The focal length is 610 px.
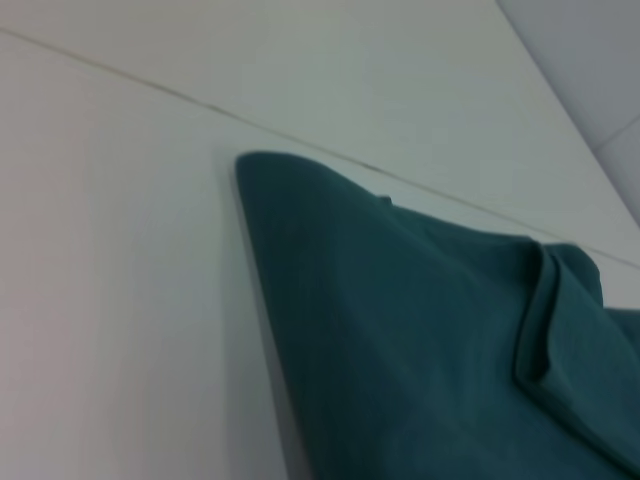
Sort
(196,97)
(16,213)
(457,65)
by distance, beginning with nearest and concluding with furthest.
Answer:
(16,213)
(196,97)
(457,65)

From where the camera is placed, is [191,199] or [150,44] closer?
[191,199]

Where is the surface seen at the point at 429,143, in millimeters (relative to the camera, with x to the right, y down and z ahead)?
(89, -77, 467)

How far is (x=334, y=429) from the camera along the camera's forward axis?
23.2cm

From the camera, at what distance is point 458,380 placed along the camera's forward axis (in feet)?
0.982

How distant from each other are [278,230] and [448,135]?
0.275 m

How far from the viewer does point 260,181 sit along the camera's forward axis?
28.7 centimetres

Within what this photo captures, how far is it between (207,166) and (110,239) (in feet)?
0.239

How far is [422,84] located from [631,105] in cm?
38.4

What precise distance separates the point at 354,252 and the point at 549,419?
5.86 inches

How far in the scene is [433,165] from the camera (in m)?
0.447

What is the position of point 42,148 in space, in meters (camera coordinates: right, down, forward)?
(-0.100, -0.036, 0.228)

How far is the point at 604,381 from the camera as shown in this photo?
377 millimetres

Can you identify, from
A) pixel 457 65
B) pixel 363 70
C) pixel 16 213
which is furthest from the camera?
pixel 457 65

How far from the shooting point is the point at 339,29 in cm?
48.5

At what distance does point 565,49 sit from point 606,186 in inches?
9.18

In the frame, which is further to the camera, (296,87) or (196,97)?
(296,87)

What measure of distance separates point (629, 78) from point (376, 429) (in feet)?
2.345

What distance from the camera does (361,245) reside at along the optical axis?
0.299 metres

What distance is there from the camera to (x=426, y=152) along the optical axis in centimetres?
45.3

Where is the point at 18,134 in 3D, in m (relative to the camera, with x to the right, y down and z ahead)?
(-0.108, -0.040, 0.225)

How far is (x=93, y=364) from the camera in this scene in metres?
0.191
